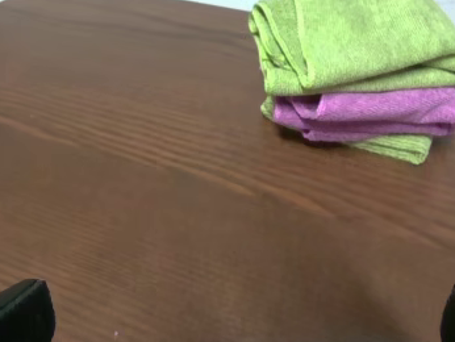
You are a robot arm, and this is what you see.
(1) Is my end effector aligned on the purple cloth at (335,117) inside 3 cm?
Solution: no
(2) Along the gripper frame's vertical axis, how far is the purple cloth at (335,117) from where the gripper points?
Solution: down: 4.6 cm
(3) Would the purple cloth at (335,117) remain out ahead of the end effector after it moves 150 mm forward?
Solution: yes
